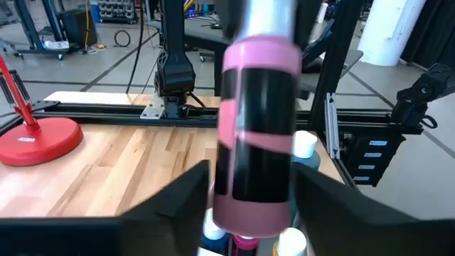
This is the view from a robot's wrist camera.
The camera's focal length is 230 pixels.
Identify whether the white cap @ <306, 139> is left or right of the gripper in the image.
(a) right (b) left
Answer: a
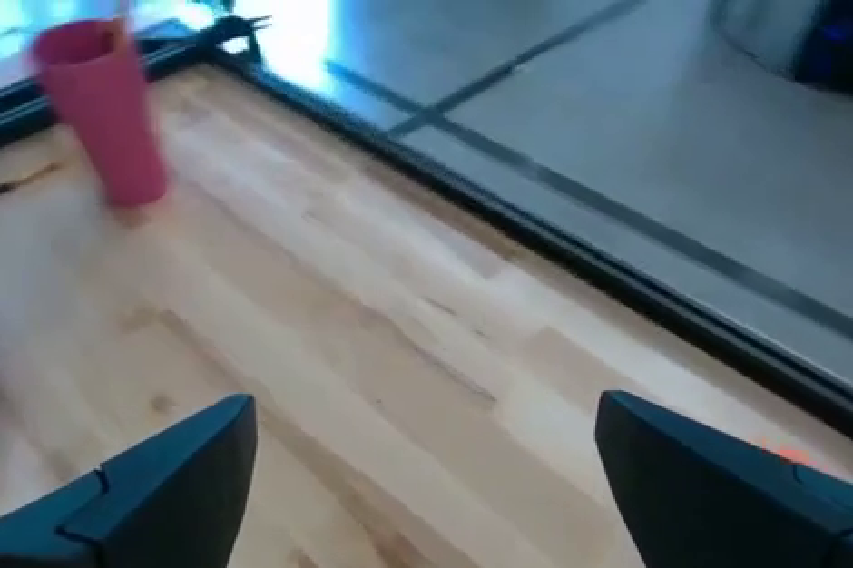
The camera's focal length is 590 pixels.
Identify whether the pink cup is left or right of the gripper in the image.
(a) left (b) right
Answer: a
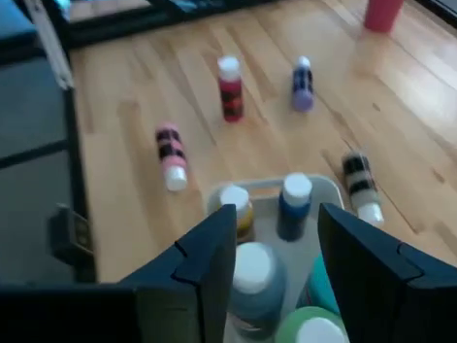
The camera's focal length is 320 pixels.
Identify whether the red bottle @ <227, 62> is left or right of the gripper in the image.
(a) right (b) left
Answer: b
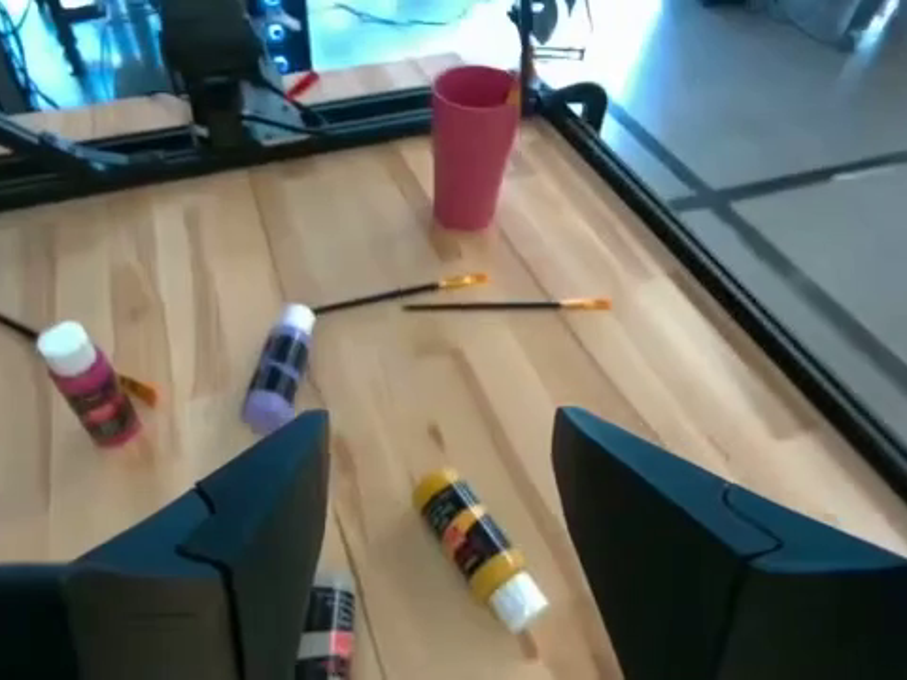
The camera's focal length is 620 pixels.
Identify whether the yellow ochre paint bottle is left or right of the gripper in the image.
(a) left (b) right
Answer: b
